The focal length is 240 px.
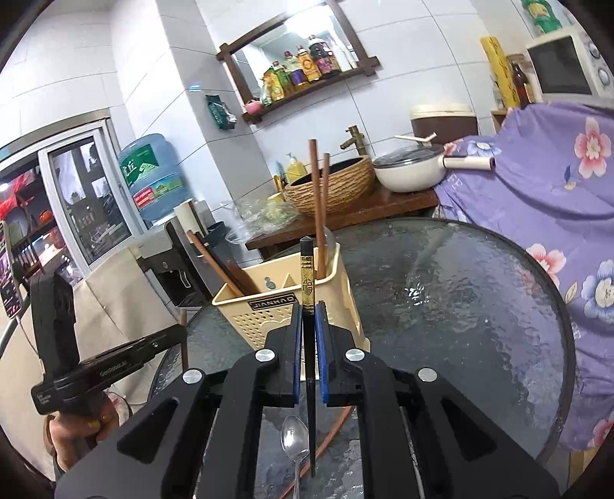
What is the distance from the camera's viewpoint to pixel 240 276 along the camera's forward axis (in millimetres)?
286

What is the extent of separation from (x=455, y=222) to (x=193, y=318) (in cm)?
70.5

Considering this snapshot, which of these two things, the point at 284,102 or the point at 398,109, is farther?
the point at 284,102

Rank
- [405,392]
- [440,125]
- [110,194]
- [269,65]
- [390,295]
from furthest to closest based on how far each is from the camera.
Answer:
[269,65], [110,194], [440,125], [390,295], [405,392]

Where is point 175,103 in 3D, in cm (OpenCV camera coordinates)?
(-61.5, -67.4, 82.8)

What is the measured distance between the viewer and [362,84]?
929 mm

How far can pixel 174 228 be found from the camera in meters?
0.857

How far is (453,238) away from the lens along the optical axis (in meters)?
0.428

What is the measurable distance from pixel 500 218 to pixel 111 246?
5.195 feet

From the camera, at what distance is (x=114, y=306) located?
2.602 feet

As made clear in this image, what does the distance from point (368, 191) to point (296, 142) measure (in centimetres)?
54.1

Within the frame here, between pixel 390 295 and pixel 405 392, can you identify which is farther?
pixel 390 295

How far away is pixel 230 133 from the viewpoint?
1045mm

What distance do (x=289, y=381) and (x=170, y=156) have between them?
115.6 centimetres

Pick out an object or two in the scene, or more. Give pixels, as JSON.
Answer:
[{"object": "wall tiles", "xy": [161, 58]}]

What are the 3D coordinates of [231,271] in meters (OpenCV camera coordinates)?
(-0.093, 0.029, 0.280)

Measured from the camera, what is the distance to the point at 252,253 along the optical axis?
1.111m

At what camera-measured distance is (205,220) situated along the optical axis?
1039mm
